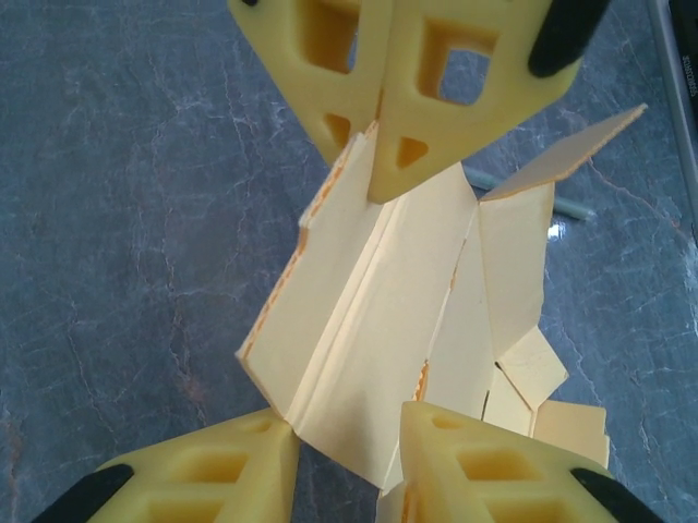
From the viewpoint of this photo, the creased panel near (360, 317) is 94 millimeters away.
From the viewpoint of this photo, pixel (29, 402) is 249 millimeters away.
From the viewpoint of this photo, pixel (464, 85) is 355 millimeters away.
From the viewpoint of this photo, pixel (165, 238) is 290 millimeters away.
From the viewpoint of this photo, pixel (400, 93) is 63 millimeters away.
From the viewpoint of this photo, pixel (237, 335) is 273 millimeters away.
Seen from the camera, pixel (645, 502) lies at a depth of 264 millimeters.
